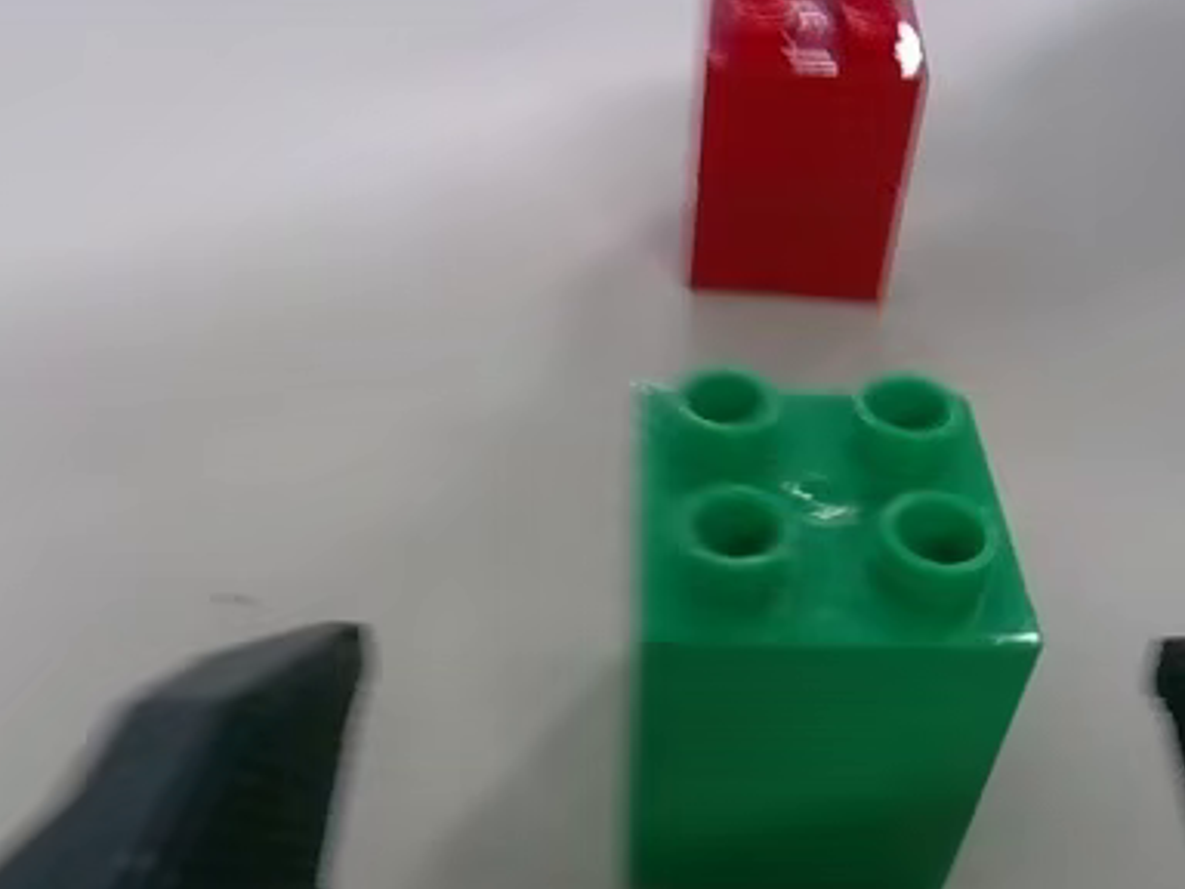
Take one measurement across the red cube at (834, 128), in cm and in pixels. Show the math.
Actual size ≈ 3.3 cm
Endpoints: (697, 117), (918, 135)
Apparent size = sqrt((918 - 697)^2 + (135 - 117)^2) = 222 px
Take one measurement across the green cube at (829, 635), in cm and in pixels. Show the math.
Actual size ≈ 3.2 cm
Endpoints: (636, 631), (1037, 640)
Apparent size = sqrt((1037 - 636)^2 + (640 - 631)^2) = 401 px
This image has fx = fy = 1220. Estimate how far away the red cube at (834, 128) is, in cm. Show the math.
Depth = focal length * actual size / apparent size = 1220 * 3.3 / 222 = 18.1 cm
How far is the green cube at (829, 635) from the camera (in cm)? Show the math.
Depth = focal length * actual size / apparent size = 1220 * 3.2 / 401 = 9.7 cm
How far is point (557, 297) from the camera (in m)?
0.199
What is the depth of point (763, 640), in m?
0.098
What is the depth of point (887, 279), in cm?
19.9
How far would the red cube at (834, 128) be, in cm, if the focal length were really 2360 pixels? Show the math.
Depth = focal length * actual size / apparent size = 2360 * 3.3 / 222 = 35.1 cm
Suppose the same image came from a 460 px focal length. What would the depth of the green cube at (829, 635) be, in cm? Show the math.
Depth = focal length * actual size / apparent size = 460 * 3.2 / 401 = 3.7 cm
